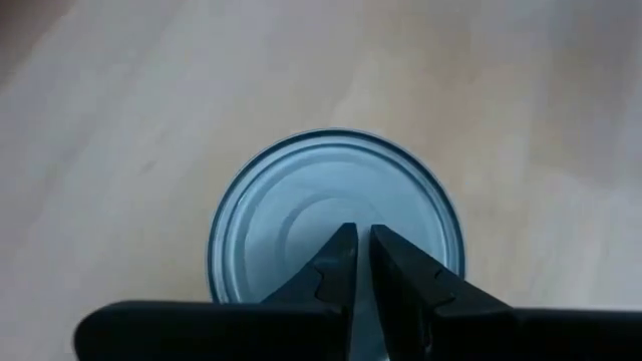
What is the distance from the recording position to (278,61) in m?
0.141

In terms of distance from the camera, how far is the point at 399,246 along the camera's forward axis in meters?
0.086

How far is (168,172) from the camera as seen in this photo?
0.125 m

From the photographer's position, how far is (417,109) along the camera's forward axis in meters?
0.142

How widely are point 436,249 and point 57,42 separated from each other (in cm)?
17.3

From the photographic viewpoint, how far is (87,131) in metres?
0.125

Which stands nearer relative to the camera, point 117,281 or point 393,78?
point 117,281

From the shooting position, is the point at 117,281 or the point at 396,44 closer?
the point at 117,281

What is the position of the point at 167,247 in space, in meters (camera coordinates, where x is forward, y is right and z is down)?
(0.120, -0.058, 0.023)

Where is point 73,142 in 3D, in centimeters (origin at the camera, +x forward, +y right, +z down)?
(12.3, -9.6, -1.6)

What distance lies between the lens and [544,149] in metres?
0.143

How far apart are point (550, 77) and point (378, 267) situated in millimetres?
134

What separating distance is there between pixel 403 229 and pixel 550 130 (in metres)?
0.083

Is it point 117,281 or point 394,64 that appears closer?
point 117,281

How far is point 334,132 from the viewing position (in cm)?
13.8

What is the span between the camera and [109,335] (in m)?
0.035

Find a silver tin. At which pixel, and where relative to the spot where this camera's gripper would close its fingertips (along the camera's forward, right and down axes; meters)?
[311,206], offset (0.025, -0.015, -0.010)
